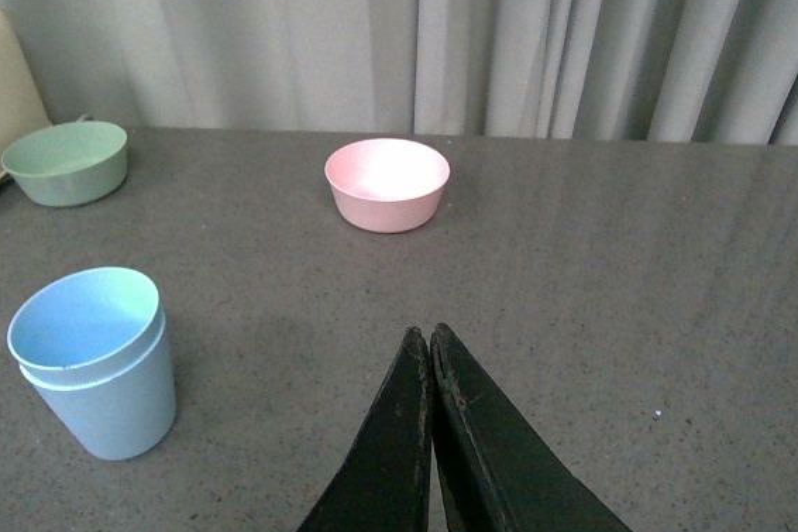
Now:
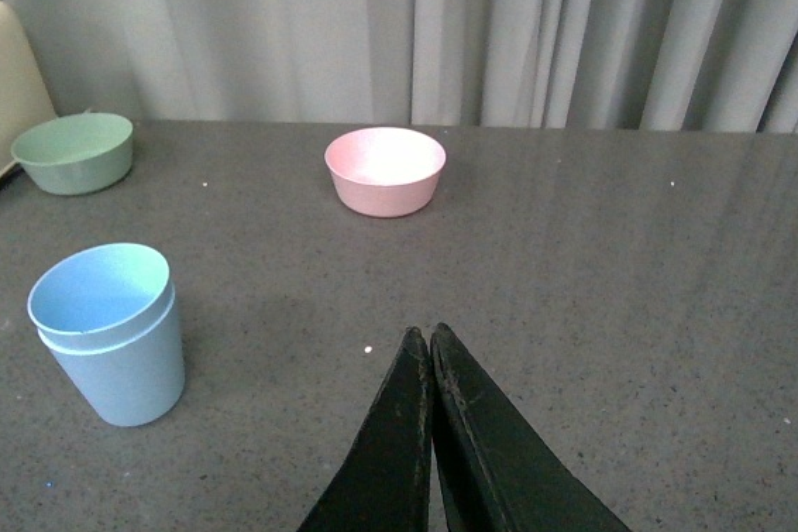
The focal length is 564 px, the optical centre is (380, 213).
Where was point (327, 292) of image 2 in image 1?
[326, 313]
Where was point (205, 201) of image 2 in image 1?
[200, 213]
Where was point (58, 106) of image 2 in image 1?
[52, 112]
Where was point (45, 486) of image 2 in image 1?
[26, 526]
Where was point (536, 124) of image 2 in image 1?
[542, 135]
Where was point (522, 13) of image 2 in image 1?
[529, 21]
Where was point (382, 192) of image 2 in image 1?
[384, 207]
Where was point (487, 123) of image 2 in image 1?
[491, 133]
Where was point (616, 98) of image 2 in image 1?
[624, 108]
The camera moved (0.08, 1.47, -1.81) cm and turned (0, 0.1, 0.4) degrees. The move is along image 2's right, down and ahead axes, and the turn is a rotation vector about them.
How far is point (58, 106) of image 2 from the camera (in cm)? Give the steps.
In image 1: (52, 112)
Lens distortion: small
Corrected for the turn = (52, 112) rotated by (0, -0.1, -0.4) degrees = (50, 114)
Disparity in x = 50 - 58 = -8 px, too small to triangulate
Depth by eye ≈ 76.6 cm
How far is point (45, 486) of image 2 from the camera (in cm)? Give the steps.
In image 1: (26, 526)
Lens distortion: small
Corrected for the turn = (26, 526) rotated by (0, -0.1, -0.4) degrees = (27, 529)
Disparity in y = 529 - 486 = 43 px
Pixels from centre = 529 - 213 = 316 px
Depth = (focal length × move down - pixels from centre × move ahead) / disparity = (564 × 1.47 - 316 × (-1.81)) / 43 = (829.08 - (-571.96)) / 43 = 1401.04 / 43 = 32.6 cm
